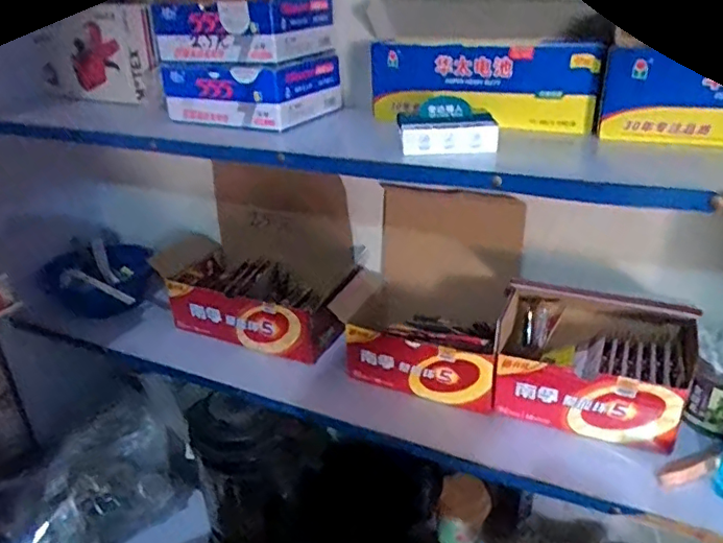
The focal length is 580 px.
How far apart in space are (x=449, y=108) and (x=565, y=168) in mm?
137

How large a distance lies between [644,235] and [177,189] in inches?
29.24

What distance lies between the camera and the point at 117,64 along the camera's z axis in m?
0.841

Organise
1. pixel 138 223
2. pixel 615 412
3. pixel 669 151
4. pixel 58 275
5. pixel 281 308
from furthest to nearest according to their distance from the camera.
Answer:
pixel 138 223, pixel 58 275, pixel 281 308, pixel 615 412, pixel 669 151

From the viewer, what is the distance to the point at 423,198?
2.725 feet

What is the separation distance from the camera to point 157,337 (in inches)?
39.14

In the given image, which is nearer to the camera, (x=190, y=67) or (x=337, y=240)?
(x=190, y=67)

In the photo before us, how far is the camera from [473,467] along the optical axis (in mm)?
644

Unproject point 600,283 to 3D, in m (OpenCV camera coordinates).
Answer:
(0.306, 0.015, 0.746)

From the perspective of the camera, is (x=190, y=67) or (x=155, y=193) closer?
(x=190, y=67)

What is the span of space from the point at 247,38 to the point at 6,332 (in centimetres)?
54.8

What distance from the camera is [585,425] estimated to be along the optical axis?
656mm

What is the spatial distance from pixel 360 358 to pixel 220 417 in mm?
207

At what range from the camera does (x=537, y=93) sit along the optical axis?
605mm

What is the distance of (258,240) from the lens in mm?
990

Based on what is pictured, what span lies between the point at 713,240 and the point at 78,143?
738 millimetres

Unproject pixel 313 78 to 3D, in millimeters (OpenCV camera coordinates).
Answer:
(-58, -232, 701)

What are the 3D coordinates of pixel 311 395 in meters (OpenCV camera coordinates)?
(-0.074, 0.182, 0.856)

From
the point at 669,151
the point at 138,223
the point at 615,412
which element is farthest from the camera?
the point at 138,223

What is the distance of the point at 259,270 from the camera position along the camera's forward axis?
90.8 centimetres

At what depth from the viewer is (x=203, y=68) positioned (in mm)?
691

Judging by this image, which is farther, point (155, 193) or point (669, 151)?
point (155, 193)

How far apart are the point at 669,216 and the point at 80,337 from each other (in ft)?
2.790
